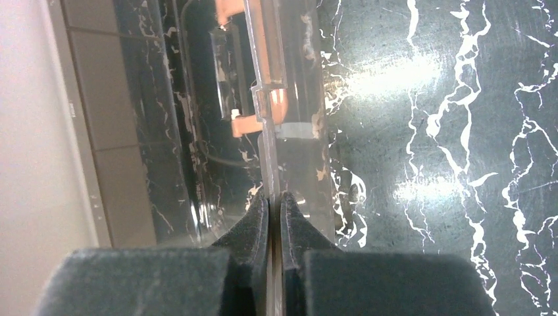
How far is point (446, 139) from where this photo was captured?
0.850ft

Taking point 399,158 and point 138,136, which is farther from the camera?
point 138,136

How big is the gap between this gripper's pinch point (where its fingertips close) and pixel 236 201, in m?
0.199

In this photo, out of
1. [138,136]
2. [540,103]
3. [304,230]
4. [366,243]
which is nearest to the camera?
[304,230]

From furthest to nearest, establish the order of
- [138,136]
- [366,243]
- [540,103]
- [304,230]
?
[138,136], [366,243], [540,103], [304,230]

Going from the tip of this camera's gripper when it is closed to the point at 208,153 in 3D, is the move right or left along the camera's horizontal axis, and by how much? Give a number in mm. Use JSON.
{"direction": "left", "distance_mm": 82}

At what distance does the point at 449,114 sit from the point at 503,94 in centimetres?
4.3

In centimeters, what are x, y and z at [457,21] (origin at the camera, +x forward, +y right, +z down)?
(24.0, 15.2, -11.9)

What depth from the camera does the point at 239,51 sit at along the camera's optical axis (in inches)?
12.05

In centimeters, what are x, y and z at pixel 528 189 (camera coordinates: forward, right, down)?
(24.6, 21.6, 2.5)

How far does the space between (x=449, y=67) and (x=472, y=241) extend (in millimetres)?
162

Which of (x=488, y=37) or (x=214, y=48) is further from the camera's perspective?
(x=214, y=48)

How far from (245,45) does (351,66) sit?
114mm

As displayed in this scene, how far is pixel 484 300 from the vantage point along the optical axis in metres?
0.031

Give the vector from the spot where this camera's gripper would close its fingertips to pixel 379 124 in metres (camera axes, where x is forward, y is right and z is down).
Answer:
(0.126, 0.098, -0.054)

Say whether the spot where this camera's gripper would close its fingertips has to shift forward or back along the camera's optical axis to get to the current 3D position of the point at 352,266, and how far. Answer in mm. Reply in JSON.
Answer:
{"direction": "back", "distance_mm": 117}

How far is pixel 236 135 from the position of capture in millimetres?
325

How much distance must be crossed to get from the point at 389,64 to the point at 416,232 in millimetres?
164

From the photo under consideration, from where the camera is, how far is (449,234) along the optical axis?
0.893 feet

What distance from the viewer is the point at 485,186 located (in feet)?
0.837

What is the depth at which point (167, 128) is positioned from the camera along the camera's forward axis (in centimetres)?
35.0

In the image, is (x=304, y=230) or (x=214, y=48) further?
(x=214, y=48)

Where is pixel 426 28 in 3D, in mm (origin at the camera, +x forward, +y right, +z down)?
(248, 129, -116)

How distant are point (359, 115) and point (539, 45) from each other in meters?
0.148

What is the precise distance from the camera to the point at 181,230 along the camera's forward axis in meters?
0.371

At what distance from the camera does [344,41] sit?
0.890ft
